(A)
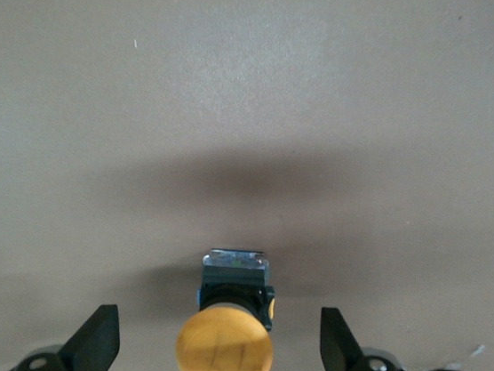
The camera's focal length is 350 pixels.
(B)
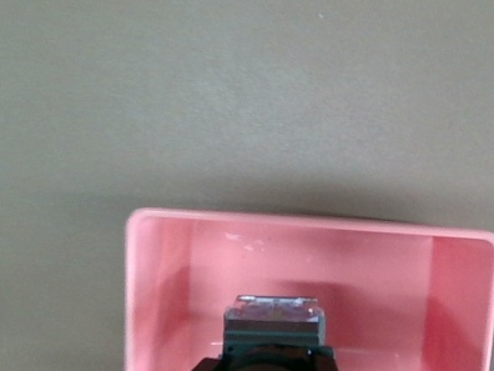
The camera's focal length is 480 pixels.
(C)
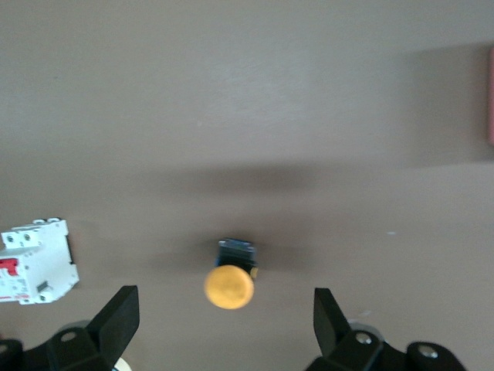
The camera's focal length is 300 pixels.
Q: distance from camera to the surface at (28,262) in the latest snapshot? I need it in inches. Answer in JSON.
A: {"result_in": 10.8}
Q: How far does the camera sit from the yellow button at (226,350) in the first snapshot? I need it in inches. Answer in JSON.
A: {"result_in": 5.2}
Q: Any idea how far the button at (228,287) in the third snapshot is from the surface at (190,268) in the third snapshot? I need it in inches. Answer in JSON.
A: {"result_in": 3.7}
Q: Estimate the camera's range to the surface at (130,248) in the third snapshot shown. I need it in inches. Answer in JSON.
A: {"result_in": 13.0}
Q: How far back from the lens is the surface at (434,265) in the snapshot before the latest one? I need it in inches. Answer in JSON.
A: {"result_in": 9.5}
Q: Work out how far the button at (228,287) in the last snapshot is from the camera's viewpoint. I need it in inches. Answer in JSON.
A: {"result_in": 9.8}
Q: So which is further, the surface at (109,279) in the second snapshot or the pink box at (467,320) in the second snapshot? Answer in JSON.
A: {"result": "surface at (109,279) in the second snapshot"}
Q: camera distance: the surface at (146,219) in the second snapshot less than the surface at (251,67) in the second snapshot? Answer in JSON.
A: {"result": true}
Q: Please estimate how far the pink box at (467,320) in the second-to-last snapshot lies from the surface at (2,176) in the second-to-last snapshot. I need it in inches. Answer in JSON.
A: {"result_in": 9.6}
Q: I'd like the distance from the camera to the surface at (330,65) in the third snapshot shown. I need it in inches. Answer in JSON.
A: {"result_in": 11.3}
